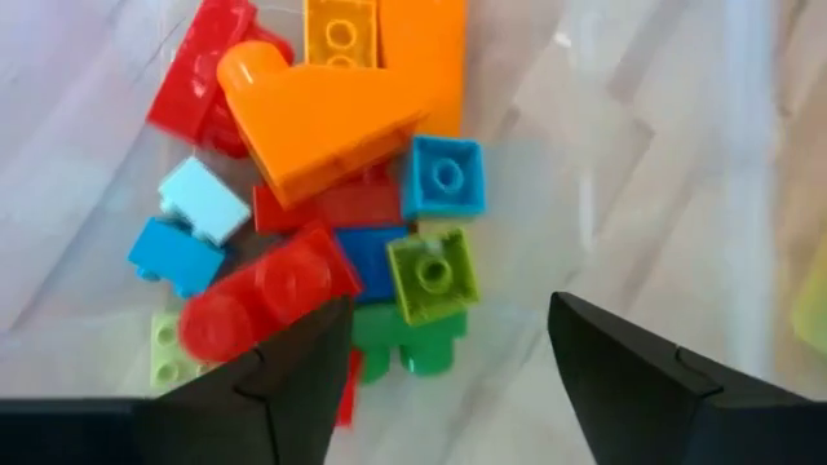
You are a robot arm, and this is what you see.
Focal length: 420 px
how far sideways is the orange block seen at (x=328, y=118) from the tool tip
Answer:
1.7 inches left, roughly.
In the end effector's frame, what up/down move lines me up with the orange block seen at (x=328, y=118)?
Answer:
Go 1.7 inches up.
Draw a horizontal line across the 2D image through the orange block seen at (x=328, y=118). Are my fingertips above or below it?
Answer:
In the 2D image, the fingertips are below the orange block seen at (x=328, y=118).
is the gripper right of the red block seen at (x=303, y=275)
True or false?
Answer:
True
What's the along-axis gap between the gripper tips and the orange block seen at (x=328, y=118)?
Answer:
2.4 inches in the pointing direction.
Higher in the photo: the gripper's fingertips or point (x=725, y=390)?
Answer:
The gripper's fingertips are higher in the photo.
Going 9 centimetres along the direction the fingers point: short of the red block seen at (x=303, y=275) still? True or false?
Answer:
False
